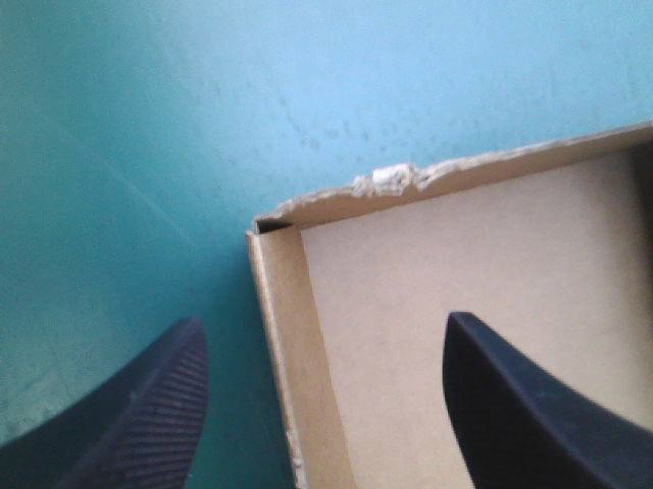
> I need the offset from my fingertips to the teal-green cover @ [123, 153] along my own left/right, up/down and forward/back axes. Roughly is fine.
4 inches left / 1 inch up / 6 inches forward
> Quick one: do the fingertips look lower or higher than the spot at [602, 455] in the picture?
higher
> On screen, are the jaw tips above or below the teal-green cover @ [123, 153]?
below
